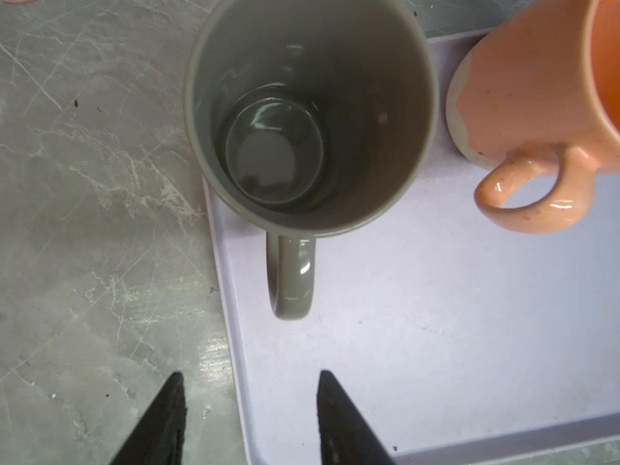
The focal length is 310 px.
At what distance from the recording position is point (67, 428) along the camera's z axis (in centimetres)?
19.7

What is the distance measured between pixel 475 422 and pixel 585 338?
0.097 m

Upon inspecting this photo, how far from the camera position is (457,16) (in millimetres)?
230

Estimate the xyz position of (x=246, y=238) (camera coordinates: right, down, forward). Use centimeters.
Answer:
(-4.4, 0.4, 20.9)

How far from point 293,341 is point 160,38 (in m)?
0.214

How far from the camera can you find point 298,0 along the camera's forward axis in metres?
0.103

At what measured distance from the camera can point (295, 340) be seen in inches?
8.77

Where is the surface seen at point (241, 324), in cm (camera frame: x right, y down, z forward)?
(-4.9, 5.9, 21.3)

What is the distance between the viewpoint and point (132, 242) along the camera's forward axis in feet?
0.638

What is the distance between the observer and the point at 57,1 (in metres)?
0.169

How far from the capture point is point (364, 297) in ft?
0.758

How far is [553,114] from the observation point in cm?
15.5

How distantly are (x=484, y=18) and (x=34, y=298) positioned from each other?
1.181 ft

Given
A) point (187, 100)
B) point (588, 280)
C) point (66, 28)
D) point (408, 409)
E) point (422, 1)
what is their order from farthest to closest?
point (588, 280) > point (408, 409) > point (422, 1) > point (66, 28) > point (187, 100)

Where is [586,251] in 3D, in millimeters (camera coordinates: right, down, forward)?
(191, 11, 263)

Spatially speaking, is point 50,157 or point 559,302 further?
point 559,302

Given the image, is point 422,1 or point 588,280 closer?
point 422,1

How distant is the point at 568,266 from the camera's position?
261mm

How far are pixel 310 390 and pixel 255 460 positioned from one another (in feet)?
0.189

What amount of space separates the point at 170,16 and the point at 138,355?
21.8 centimetres

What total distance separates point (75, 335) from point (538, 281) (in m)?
0.328

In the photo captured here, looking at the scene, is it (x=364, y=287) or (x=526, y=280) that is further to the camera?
(x=526, y=280)

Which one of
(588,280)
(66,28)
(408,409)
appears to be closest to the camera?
(66,28)
